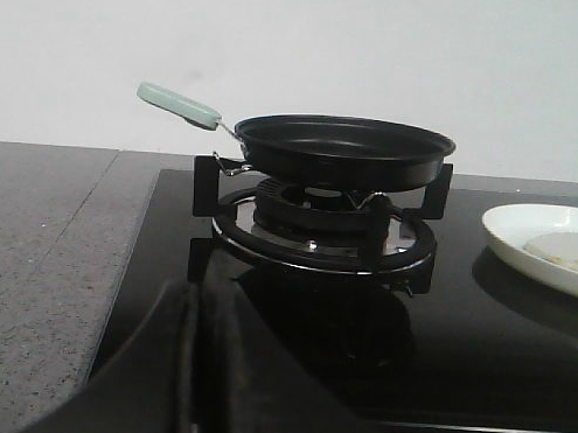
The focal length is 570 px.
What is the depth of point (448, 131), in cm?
73.7
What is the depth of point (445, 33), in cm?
69.8
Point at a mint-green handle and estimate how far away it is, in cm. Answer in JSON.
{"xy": [192, 111], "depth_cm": 38.0}
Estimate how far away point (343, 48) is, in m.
0.70
